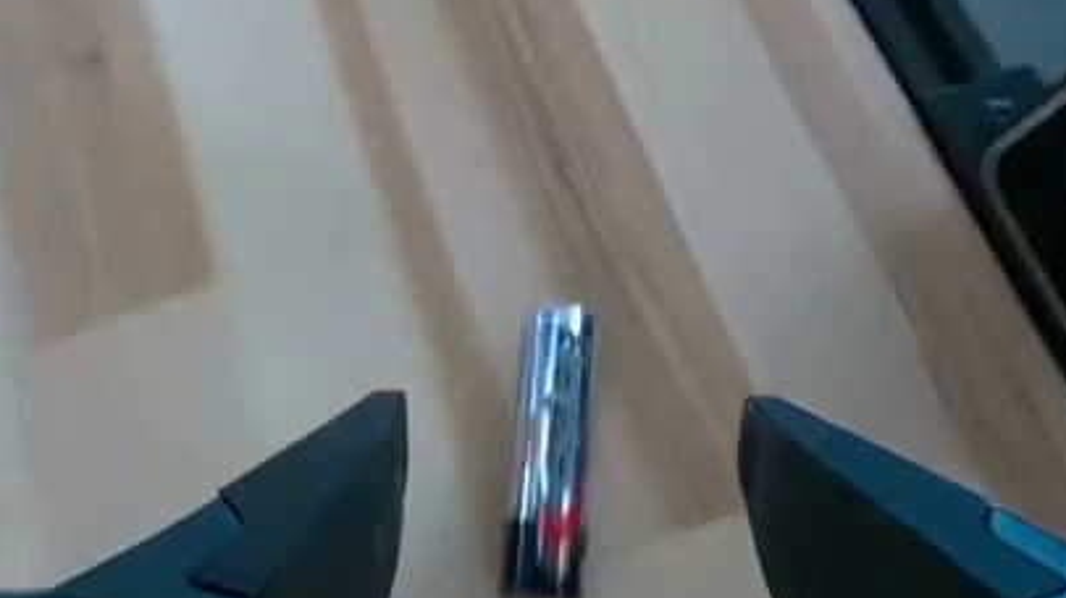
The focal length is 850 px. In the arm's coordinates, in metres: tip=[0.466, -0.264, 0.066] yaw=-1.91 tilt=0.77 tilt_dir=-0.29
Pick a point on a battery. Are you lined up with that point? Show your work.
Battery: at (557, 352)
Where the gripper would land if it went straight down: (578, 490)
Gap right in the image ≈ -0.003 m
Gap up in the image ≈ 0.023 m
Image right, in the arm's axes = (cos(yaw), sin(yaw)) = (cos(-1.91), sin(-1.91)) = (-0.333, -0.943)
Image up, in the arm's axes = (-sin(yaw), cos(yaw)) = (0.943, -0.333)
Move = gap right × image right + gap up × image up = -0.003 × (-0.333, -0.943) + 0.023 × (0.943, -0.333) = (0.023, -0.005) m
New position = tip + move = (0.466, -0.264) + (0.023, -0.005) = (0.489, -0.269) m
Distance to move = √(0.023² + (-0.005)²) = 0.024 m
Lined up (within 0.02 m)? 0.024 ≥ 0.02, so no
